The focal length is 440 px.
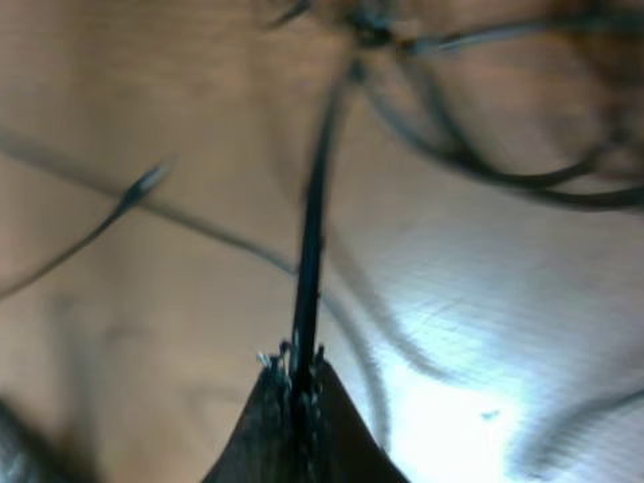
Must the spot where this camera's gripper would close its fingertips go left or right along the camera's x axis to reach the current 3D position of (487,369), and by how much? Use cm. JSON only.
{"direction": "right", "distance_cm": 8.2}

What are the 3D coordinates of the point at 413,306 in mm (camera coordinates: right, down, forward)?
(44, 32, 217)

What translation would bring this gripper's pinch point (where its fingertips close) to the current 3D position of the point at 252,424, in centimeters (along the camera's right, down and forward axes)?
(-0.3, -0.5, -2.5)

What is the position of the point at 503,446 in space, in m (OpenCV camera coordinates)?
(0.080, 0.091, 0.201)

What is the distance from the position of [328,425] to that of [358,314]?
0.164 m

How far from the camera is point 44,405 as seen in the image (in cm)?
44.7

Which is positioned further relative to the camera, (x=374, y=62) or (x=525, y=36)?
(x=374, y=62)

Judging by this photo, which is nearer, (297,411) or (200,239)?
(297,411)

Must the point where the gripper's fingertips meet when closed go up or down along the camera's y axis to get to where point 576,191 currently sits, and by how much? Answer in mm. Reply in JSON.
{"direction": "up", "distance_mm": 54}

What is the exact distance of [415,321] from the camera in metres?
0.218

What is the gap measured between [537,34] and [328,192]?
11.5 cm

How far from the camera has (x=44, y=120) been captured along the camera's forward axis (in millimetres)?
392

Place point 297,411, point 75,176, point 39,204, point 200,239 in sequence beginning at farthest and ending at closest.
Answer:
point 39,204, point 75,176, point 200,239, point 297,411

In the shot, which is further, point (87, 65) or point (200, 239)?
point (87, 65)

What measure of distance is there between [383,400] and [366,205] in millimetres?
101

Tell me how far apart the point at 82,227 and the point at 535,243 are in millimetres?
356

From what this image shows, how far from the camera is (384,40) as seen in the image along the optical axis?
8.40 inches

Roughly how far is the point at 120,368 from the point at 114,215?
0.131 meters

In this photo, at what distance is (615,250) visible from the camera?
17.4 cm

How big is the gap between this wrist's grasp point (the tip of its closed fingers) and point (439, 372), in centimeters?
13.8

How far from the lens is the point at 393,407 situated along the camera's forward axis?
0.745 feet

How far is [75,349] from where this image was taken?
15.66 inches

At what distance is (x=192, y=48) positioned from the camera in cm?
28.2

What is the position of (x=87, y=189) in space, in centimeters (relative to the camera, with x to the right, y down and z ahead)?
(-20.4, -4.5, 36.2)

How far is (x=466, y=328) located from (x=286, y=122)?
144 mm

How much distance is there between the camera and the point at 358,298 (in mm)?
233

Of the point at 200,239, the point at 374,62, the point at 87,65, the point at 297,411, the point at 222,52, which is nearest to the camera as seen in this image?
the point at 297,411
